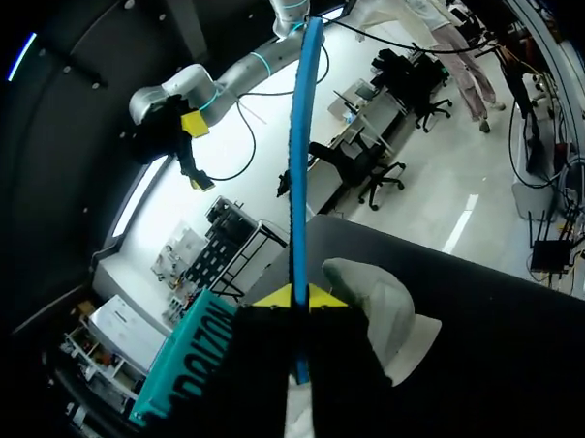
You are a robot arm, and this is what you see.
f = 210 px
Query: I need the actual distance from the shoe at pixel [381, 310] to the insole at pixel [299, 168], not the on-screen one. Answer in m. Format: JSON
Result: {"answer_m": 0.11}
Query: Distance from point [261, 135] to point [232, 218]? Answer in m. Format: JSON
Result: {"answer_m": 1.32}
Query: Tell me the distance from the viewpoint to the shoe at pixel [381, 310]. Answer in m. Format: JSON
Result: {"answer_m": 0.12}
